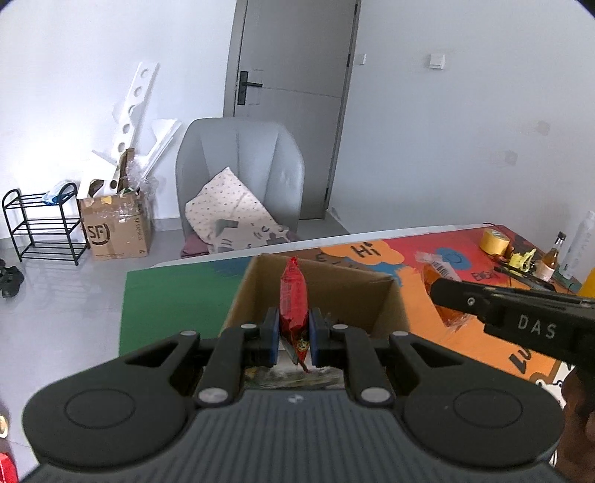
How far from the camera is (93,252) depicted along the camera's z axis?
1391 mm

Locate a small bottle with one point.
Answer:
[554, 255]

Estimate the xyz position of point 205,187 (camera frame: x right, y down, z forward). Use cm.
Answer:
(-30.2, -20.9, 89.5)

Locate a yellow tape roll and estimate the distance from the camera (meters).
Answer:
(495, 242), 0.574 meters

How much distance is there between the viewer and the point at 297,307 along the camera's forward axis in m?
0.138

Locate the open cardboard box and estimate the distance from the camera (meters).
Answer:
[376, 294], 0.292 meters

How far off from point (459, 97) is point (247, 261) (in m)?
1.205

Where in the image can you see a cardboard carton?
(115, 227)

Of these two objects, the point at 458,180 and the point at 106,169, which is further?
the point at 106,169

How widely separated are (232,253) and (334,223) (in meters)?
1.744

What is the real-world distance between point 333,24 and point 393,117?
86.2cm

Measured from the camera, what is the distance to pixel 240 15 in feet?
4.037

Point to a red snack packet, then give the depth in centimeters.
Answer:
(294, 297), 14.2 centimeters

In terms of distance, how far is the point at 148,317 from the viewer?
315mm

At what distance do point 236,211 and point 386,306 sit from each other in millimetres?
747

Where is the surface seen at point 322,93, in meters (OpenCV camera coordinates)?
(0.197, -1.097, 1.721)

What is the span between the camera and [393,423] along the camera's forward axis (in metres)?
0.048

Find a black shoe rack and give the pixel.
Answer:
[41,223]

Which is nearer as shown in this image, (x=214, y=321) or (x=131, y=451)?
(x=131, y=451)

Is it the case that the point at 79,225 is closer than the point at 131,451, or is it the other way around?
the point at 131,451

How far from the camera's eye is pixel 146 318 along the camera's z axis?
313 mm

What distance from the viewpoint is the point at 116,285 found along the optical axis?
129.6cm

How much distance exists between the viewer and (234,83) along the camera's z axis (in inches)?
58.57
